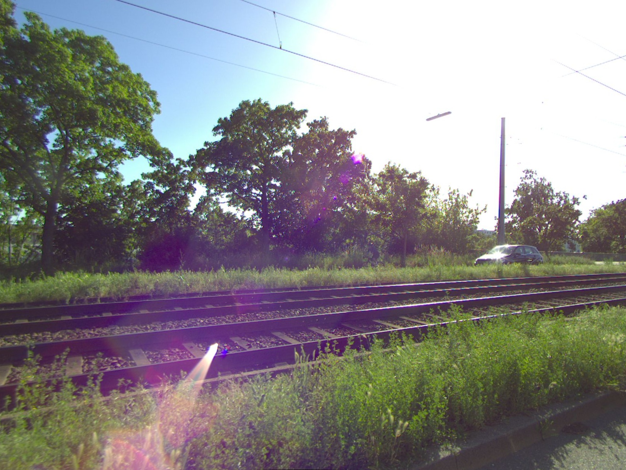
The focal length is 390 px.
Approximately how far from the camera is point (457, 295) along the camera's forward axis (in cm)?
988

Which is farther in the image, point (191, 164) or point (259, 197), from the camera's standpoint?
point (259, 197)

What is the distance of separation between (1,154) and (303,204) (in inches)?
687

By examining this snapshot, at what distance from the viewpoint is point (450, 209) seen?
119 ft

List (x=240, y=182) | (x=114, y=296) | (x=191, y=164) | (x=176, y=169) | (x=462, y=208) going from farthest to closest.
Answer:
1. (x=462, y=208)
2. (x=240, y=182)
3. (x=176, y=169)
4. (x=191, y=164)
5. (x=114, y=296)

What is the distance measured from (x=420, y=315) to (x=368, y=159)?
833 inches

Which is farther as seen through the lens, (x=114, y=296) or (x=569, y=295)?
(x=569, y=295)

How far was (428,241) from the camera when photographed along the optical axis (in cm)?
3519

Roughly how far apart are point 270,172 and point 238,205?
10.1 m

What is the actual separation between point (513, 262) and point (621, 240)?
2391 inches

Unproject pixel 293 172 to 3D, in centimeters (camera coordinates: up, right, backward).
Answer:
(345, -113, -2230)

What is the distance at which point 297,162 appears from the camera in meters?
25.8

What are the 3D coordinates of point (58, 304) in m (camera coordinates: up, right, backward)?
(-1.36, -5.14, -7.61)

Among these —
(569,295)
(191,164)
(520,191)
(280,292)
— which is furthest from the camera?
(520,191)

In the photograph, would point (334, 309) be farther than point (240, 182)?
No

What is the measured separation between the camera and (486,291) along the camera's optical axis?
10657 mm

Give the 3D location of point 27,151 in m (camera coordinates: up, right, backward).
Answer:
(3.98, -14.14, -18.70)

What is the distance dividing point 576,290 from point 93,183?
25.2 meters

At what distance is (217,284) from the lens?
10012mm

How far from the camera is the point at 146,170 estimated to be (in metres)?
26.1

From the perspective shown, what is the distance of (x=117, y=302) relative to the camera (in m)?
7.69

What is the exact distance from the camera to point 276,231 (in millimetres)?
26693

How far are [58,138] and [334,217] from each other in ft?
55.9
